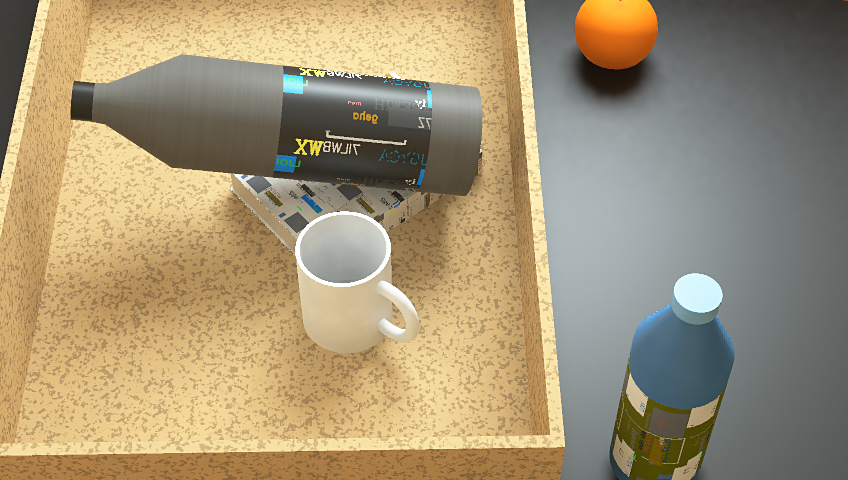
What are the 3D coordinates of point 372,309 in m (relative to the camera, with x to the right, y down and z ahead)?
(-0.039, 0.052, 1.064)

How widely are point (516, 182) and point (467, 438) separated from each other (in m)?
0.308

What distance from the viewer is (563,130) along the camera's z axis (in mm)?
1246

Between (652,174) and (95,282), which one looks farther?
(652,174)

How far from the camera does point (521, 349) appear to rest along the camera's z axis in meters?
1.100

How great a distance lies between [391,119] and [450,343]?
179mm

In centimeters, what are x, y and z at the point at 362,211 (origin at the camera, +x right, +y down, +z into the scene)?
(-5.0, -2.3, 114.8)

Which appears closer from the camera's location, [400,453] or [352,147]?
[400,453]

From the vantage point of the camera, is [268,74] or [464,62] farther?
[464,62]

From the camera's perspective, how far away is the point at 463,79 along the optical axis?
50.40 inches

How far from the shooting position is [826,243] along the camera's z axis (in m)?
1.169

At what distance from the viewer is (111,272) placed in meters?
1.145

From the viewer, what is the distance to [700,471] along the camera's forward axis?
1.038m

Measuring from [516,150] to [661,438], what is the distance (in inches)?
11.86

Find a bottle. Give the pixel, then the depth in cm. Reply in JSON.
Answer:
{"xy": [673, 386], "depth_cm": 91.1}

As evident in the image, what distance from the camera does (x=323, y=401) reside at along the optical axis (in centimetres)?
107.0

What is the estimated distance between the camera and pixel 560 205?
119.3 cm

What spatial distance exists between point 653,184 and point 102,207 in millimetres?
465
